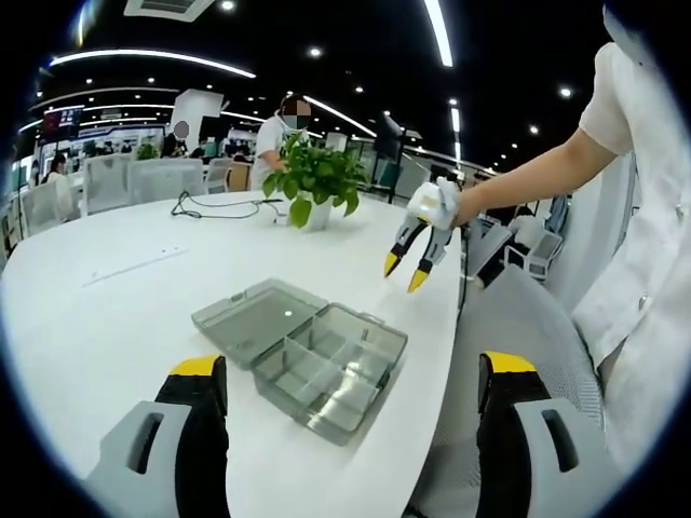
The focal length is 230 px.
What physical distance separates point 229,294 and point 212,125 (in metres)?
3.87

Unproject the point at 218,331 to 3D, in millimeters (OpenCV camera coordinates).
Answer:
(-154, 87, 223)

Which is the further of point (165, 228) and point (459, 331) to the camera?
point (165, 228)

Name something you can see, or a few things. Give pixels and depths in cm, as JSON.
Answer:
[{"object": "potted plant", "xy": [314, 178], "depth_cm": 64.9}, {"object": "box", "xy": [314, 357], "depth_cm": 20.9}]

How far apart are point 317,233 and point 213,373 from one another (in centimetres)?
66.9

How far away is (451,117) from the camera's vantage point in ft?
12.64

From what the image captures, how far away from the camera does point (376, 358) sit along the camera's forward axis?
28.3 centimetres

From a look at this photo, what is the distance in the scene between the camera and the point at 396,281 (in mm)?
523

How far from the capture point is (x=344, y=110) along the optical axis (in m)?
4.72

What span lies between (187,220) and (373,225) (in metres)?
0.76

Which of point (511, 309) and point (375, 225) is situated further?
point (375, 225)

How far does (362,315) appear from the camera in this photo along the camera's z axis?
0.30 metres

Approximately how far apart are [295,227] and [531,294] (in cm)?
68.1

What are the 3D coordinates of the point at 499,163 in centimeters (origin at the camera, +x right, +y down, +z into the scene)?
(398.5, -252.6, 475.2)

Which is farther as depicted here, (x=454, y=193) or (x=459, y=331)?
(x=459, y=331)

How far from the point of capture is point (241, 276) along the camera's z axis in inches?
15.44

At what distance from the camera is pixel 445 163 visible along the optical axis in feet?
16.10

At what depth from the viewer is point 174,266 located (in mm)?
357
